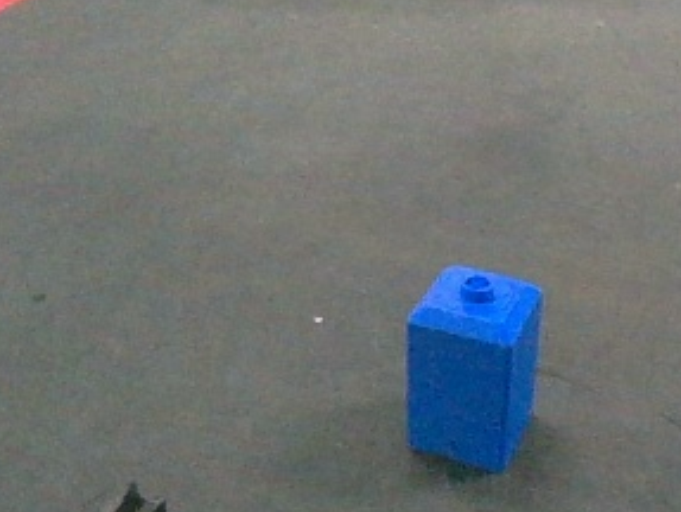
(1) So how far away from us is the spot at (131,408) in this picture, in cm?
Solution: Approx. 44.6 centimetres
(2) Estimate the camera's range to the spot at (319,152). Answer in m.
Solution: Approx. 0.695 metres
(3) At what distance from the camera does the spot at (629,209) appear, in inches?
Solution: Approx. 23.7 inches
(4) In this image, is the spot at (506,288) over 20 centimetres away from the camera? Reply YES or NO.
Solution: YES
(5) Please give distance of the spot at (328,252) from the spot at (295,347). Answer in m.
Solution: Approx. 0.098 metres
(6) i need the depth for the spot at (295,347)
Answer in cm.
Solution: Approx. 48.1 centimetres
